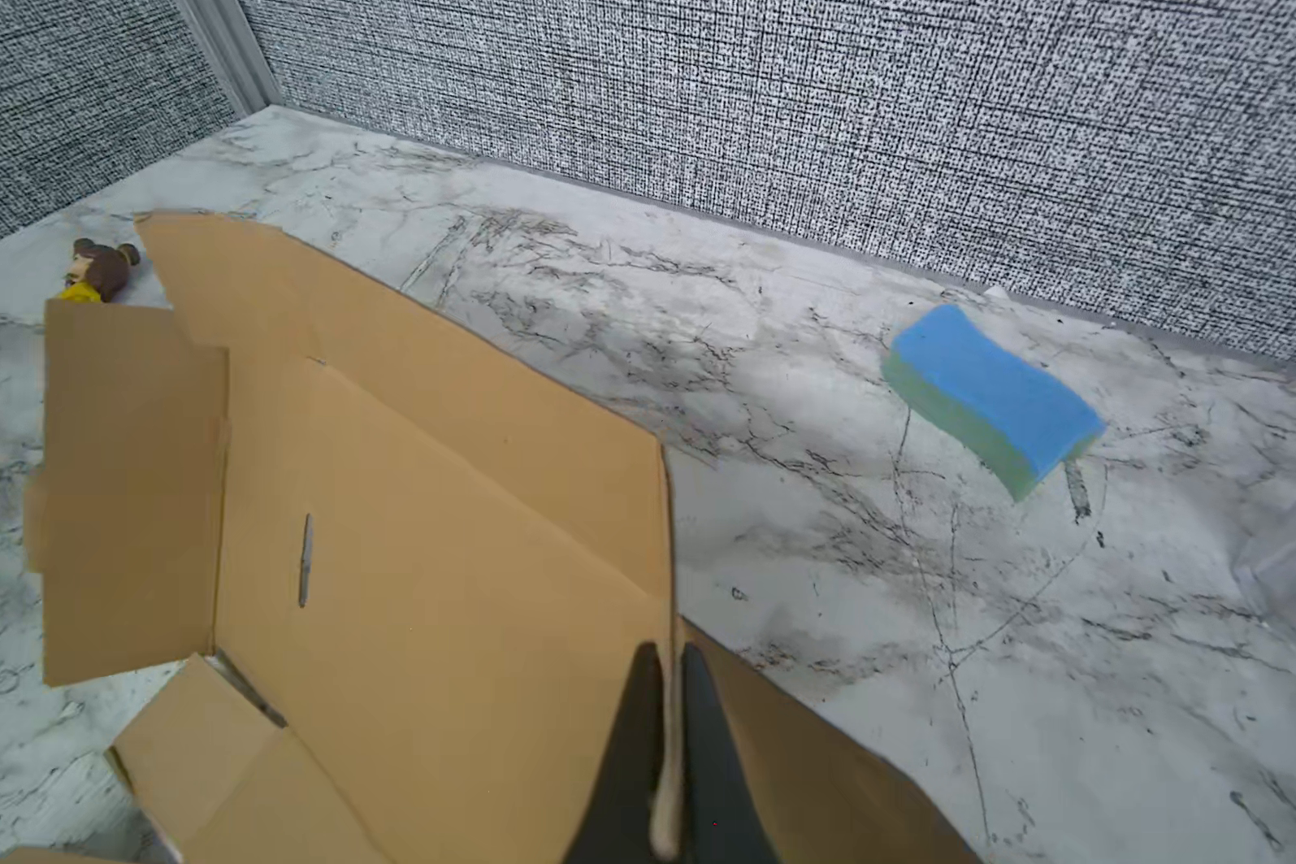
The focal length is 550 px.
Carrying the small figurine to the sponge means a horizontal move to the right in the frame.
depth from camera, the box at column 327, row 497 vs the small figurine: closer
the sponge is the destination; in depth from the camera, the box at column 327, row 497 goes farther
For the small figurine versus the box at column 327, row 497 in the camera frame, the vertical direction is up.
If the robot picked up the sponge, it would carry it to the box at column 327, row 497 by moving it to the left in the frame.
